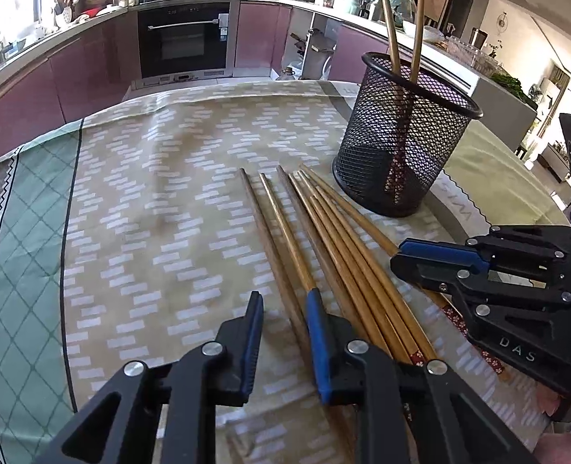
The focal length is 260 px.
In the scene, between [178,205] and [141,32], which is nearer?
[178,205]

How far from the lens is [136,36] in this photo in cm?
138.4

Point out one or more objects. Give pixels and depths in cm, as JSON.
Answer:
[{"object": "tablecloth", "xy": [147, 229], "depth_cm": 14.5}]

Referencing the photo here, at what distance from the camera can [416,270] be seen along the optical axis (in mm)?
137

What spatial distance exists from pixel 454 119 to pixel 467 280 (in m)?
0.091

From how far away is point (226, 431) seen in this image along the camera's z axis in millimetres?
89

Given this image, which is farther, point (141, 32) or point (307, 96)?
point (141, 32)

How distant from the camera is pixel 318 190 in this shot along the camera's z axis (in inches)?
7.32

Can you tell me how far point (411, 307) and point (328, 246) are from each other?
0.064 metres

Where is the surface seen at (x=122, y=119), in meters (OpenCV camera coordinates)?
(-0.155, -0.106, 0.196)

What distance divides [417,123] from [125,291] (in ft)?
0.621

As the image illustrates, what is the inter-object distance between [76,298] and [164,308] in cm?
5.7

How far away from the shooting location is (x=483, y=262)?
0.119m

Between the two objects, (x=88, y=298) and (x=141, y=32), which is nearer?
(x=88, y=298)

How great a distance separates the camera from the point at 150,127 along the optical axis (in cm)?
19.8

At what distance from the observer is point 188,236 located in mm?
148

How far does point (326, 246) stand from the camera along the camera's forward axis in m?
0.157

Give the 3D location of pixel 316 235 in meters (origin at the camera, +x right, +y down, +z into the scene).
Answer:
(0.019, 0.002, 0.161)
